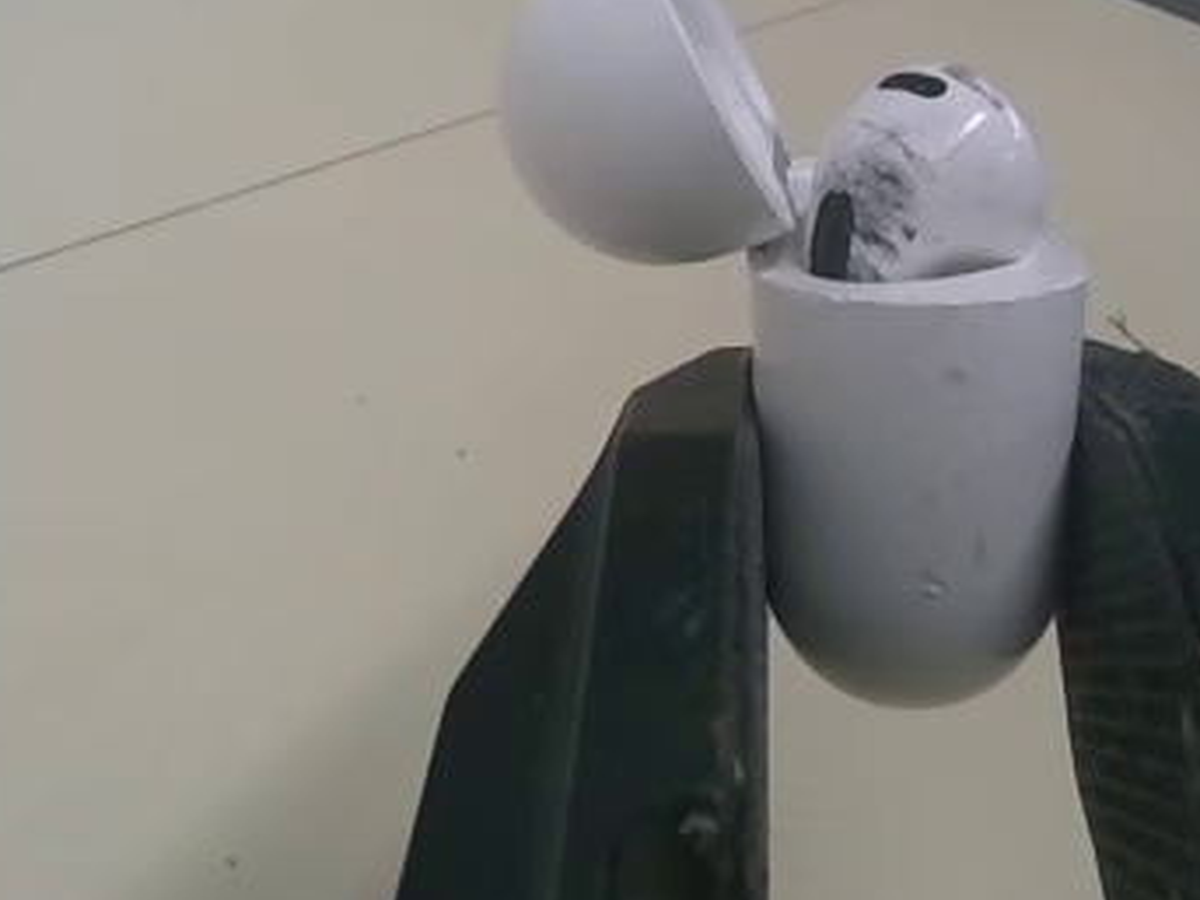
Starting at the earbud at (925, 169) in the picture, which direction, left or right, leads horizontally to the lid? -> Left
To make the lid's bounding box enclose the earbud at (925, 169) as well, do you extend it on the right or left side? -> Right
